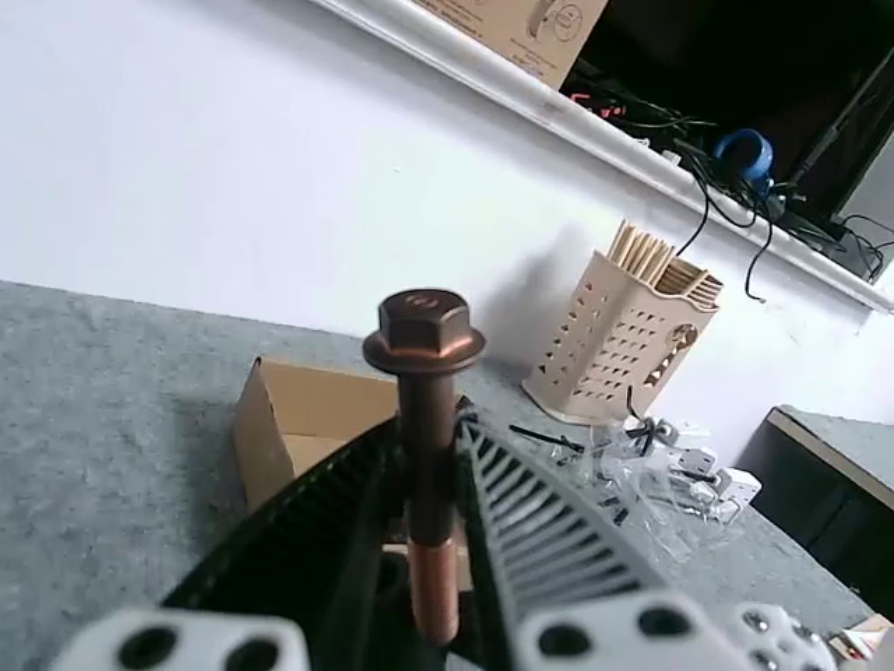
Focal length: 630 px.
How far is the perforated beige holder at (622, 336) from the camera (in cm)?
62.2
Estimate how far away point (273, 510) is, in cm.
10.3
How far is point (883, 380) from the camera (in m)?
1.366
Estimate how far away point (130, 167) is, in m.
0.408
